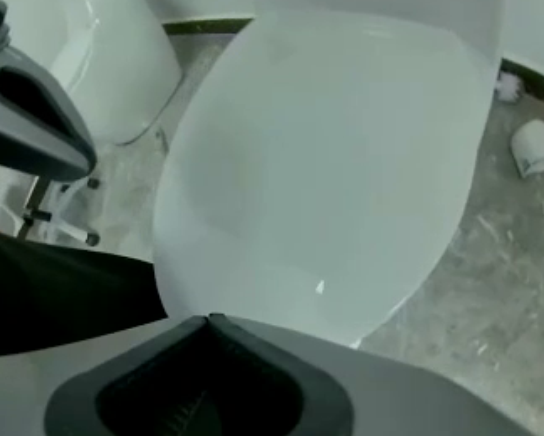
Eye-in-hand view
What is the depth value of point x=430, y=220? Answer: Roughly 0.221 m.
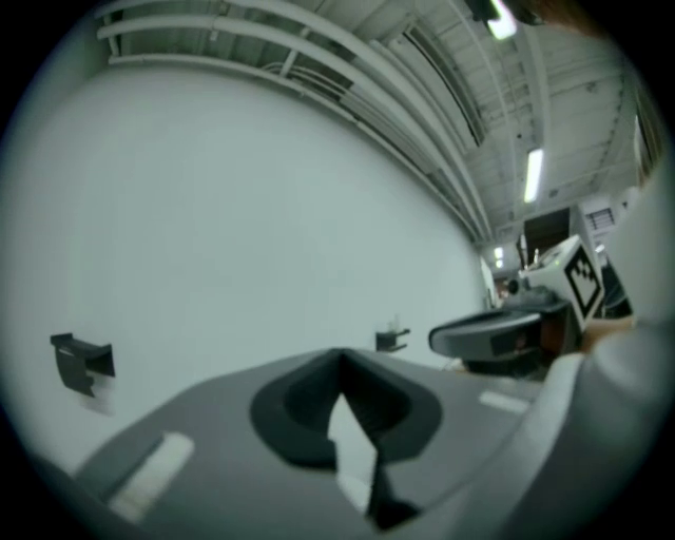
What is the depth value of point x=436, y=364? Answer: Roughly 1.007 m.
